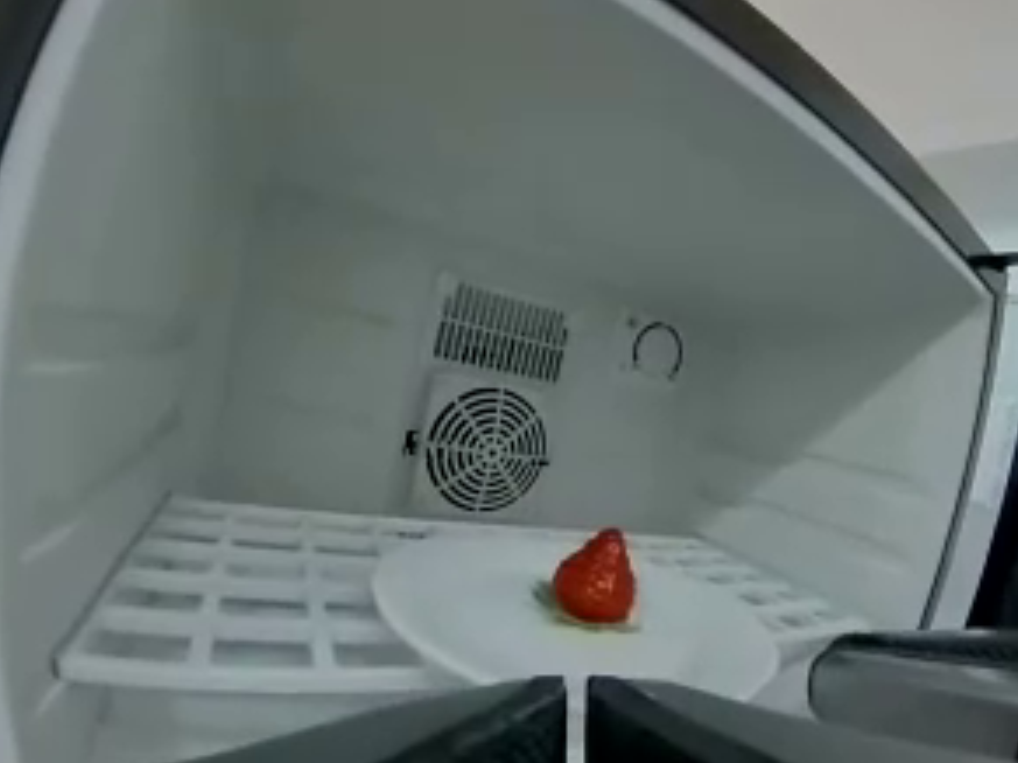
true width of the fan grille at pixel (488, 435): 78 millimetres
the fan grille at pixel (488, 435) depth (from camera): 318 millimetres
